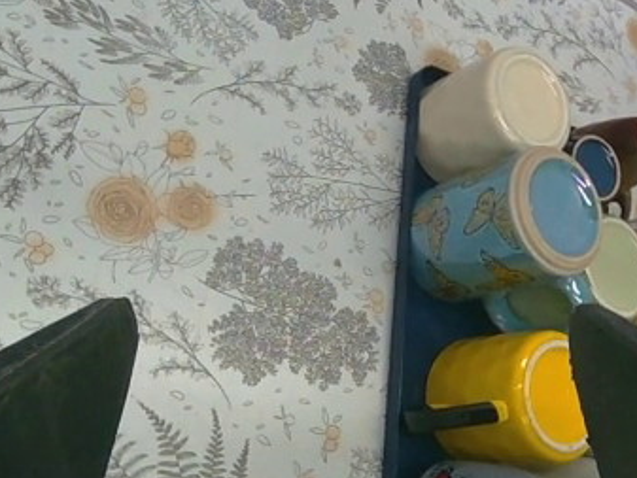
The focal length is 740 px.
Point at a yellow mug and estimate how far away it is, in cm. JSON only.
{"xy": [505, 403], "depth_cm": 44.9}
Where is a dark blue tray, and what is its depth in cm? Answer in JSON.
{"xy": [430, 325], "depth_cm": 52.5}
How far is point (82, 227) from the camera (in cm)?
40.7
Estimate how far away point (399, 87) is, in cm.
56.3
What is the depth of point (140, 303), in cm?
41.7
